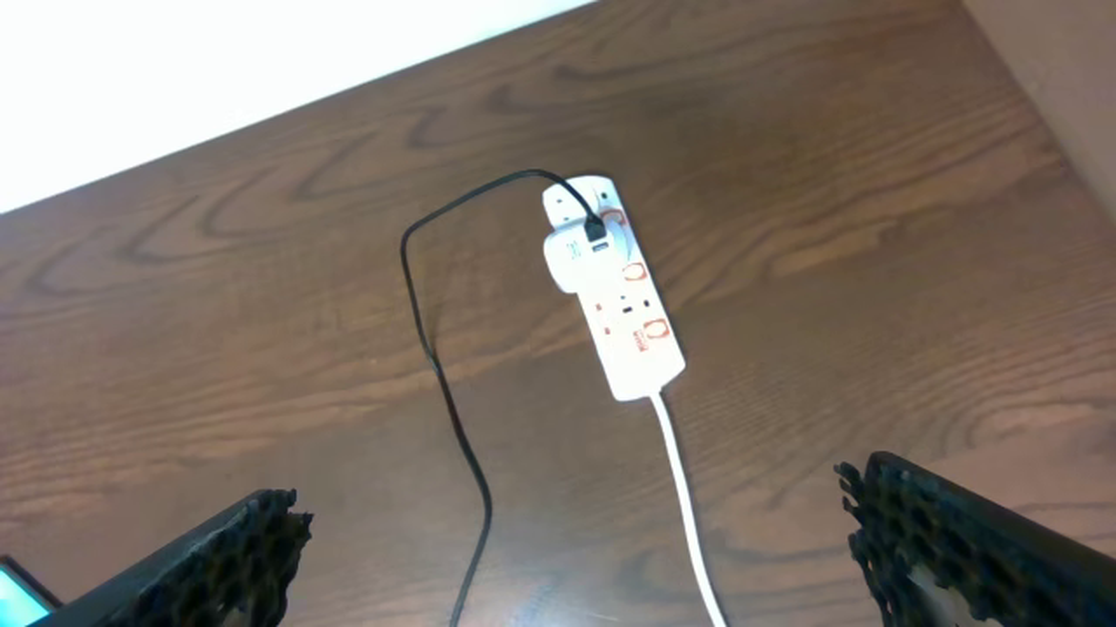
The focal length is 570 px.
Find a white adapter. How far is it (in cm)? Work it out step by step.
Position in the image: (598, 269)
Endpoints: (566, 190), (652, 393)
Size in pixels = √((652 - 566)² + (393 - 190)²) = 220 px
Real size ≈ 19.8 cm
Distance = focal length · real size / size in pixels = 570 · 19.8 / 220 = 51.3 cm
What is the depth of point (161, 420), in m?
0.541
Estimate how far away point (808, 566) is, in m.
0.434
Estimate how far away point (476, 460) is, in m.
0.490
